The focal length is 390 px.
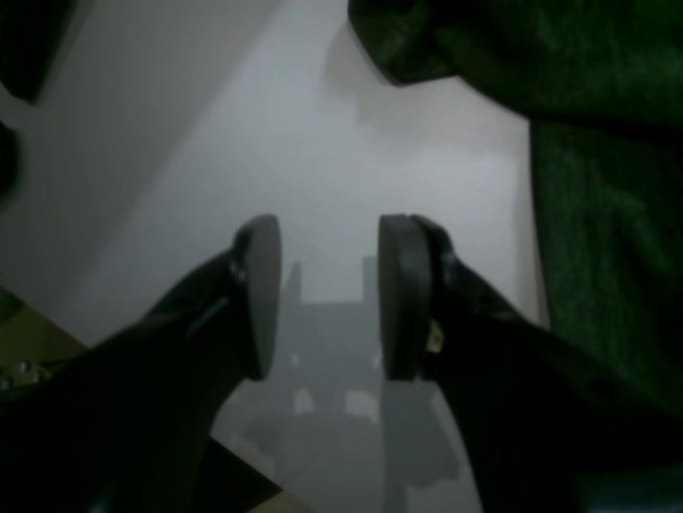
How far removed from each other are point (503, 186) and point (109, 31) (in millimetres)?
306

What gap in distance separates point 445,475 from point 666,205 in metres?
0.127

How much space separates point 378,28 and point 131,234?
200mm

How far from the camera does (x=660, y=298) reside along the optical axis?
128mm

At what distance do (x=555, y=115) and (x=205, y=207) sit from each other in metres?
0.181

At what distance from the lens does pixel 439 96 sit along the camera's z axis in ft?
0.532

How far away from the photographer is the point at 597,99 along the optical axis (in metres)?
0.136

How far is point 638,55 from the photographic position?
0.425 feet

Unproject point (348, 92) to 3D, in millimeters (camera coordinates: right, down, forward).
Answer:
(3, -77, 183)

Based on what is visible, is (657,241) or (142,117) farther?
(142,117)

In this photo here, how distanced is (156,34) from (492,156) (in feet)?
0.795

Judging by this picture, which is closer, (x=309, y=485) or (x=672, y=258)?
(x=672, y=258)

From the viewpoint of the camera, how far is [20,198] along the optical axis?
33.6 cm

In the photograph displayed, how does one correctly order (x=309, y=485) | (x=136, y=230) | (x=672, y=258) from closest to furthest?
(x=672, y=258), (x=309, y=485), (x=136, y=230)

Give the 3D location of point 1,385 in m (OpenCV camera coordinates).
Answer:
(-0.351, 0.133, 0.388)

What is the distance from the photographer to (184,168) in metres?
0.238

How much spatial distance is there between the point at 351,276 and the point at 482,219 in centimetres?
6.1

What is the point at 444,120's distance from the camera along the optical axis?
160mm

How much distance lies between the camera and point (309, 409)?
0.606 ft

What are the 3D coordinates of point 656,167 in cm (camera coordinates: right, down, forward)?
(10.8, -3.0, 13.3)

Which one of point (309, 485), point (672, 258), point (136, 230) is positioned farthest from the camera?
point (136, 230)

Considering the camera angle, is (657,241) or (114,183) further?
(114,183)

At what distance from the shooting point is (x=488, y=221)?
0.150m
